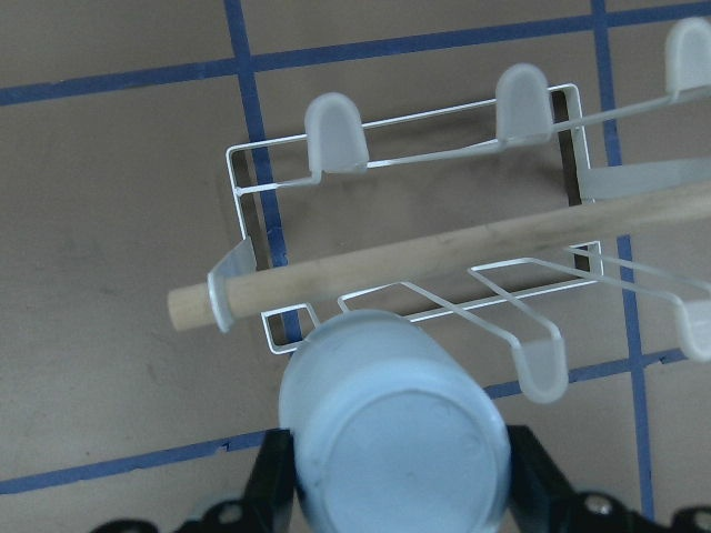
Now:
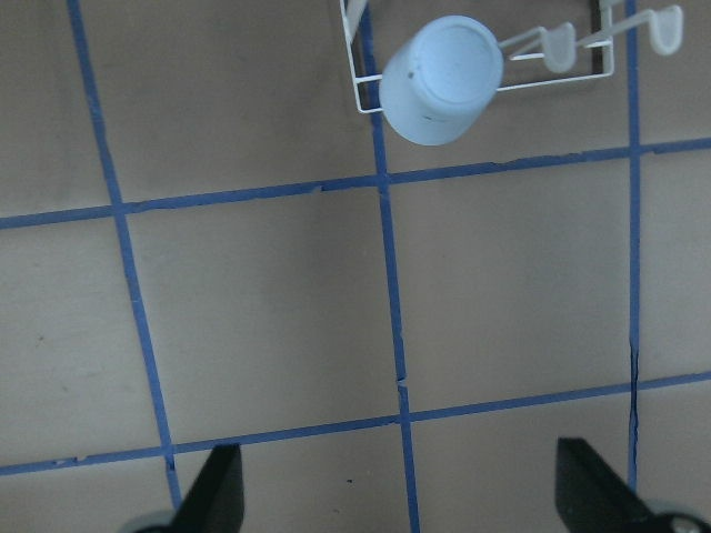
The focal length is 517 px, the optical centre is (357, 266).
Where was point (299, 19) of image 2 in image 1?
[182, 238]
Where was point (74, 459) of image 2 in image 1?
out of view
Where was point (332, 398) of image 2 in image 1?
out of view
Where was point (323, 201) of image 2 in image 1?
[232, 466]
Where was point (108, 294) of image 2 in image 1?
out of view
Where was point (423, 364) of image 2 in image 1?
out of view
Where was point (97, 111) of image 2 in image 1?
out of view
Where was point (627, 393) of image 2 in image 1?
out of view
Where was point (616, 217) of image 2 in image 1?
[620, 445]
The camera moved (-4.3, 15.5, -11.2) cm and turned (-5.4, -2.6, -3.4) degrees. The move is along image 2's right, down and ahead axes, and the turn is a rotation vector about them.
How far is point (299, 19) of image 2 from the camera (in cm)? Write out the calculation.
In image 1: (182, 238)
Lens distortion: small
Corrected for the turn = (182, 238) rotated by (5.4, 2.6, 3.4) degrees = (209, 180)
Shift in y = 180 - 19 = 161 px
Pixels from centre = 180 - 266 = -86 px
Depth = (focal length * move down - pixels from centre * move ahead) / shift = (517 * 15.5 - (-86) * (-11.2)) / 161 = (8013.5 - 963.2) / 161 = 7050.3 / 161 = 43.8 cm
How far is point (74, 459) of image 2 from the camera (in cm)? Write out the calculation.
In image 1: out of view, so can't triangulate
Estimated depth: about 50.7 cm
